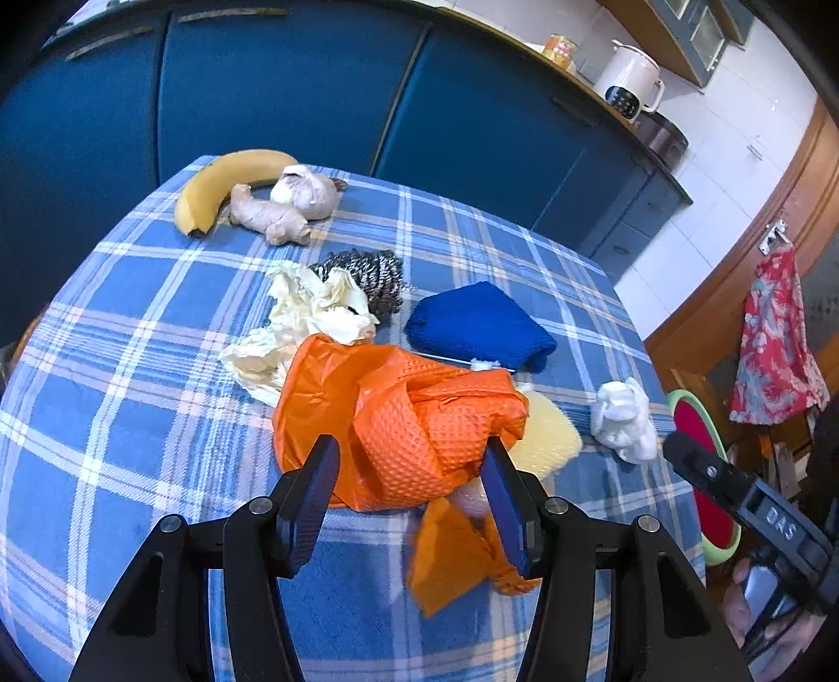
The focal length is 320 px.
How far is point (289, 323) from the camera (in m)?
0.129
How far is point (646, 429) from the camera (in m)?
0.179
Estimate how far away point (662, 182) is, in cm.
73.2
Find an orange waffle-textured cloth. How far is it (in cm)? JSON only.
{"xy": [412, 422], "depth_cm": 11.1}
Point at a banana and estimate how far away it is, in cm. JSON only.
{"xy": [208, 188], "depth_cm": 18.3}
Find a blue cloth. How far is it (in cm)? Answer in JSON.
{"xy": [473, 320], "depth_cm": 18.8}
